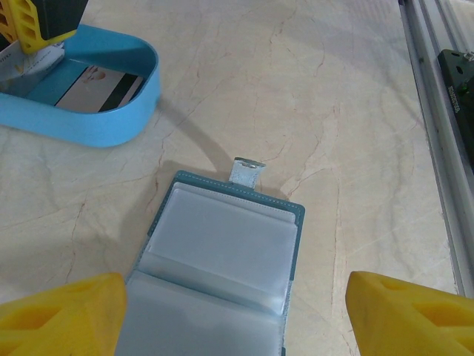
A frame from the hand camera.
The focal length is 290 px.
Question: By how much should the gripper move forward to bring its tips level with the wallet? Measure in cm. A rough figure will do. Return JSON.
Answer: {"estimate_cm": 8}

